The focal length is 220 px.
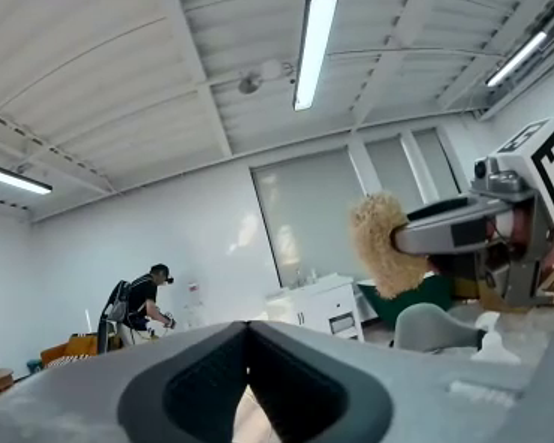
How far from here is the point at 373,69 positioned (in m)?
2.079

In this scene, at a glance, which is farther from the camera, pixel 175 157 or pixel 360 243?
pixel 175 157

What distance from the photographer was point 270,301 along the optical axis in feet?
7.491

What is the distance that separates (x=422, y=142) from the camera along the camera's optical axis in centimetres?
323.0

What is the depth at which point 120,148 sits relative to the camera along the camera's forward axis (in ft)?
6.766

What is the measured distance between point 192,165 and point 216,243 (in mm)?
1059

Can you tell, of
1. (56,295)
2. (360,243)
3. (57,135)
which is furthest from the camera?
(56,295)

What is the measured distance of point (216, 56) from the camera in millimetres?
1422

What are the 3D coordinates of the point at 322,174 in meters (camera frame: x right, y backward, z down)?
(0.643, -3.112, -0.648)

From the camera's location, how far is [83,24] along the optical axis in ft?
2.420

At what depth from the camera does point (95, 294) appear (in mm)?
2502

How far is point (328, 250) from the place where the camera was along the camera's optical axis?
116.66 inches

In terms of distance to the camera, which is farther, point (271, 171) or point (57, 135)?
point (271, 171)

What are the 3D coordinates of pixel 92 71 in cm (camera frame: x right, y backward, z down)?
(-127.5, -106.5, -107.3)

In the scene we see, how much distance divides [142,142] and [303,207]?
2.142 m

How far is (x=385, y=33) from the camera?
160.1 centimetres

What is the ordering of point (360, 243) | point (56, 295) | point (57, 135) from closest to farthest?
1. point (360, 243)
2. point (57, 135)
3. point (56, 295)

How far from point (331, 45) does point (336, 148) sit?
5.388 ft

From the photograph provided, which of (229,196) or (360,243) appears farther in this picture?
(229,196)

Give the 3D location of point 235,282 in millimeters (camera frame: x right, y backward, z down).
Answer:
(-493, -2713, 755)

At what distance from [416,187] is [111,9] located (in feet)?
12.832

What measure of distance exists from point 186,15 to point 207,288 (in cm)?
272.2

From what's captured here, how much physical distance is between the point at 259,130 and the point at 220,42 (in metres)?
1.403
